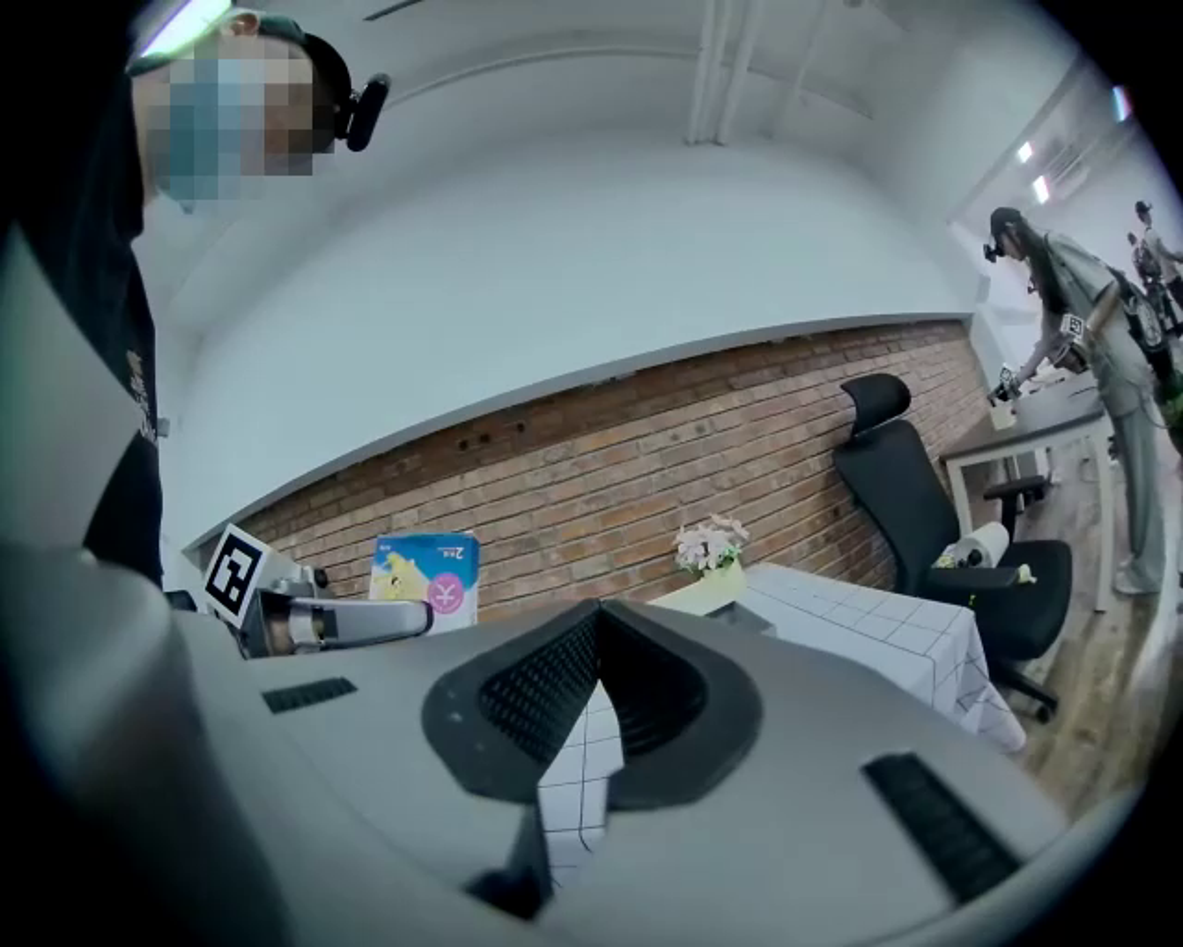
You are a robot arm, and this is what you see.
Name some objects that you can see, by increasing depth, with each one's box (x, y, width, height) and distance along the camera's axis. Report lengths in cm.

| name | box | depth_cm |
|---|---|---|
| blue yellow diaper package | [368, 535, 111, 98] | 19.0 |
| white flower bouquet | [675, 514, 74, 61] | 63.5 |

